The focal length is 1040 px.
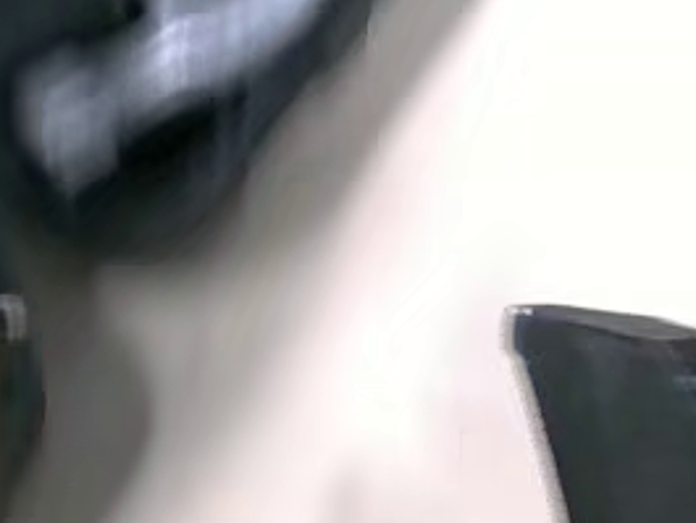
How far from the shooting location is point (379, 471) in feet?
0.57

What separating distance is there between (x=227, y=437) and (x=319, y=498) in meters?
0.02

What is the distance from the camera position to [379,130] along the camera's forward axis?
206 mm

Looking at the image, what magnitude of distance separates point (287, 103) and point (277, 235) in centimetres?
2.5

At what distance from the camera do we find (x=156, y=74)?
189 mm

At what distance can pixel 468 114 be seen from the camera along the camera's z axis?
20.9 cm

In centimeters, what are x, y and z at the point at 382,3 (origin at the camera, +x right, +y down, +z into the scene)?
(0.6, -5.3, 21.9)

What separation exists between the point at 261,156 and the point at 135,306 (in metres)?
0.04

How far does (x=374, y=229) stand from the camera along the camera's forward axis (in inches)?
7.70

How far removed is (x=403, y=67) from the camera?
213 millimetres

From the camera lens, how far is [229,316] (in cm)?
18.6

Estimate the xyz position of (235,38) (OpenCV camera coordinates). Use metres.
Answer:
(-0.021, -0.041, 0.192)

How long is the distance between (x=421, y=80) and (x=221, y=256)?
55 mm

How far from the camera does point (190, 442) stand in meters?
0.17

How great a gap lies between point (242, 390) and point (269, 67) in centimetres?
6.0

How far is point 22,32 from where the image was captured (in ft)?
0.65

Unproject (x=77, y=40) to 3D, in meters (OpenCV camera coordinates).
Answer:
(-0.052, -0.043, 0.196)
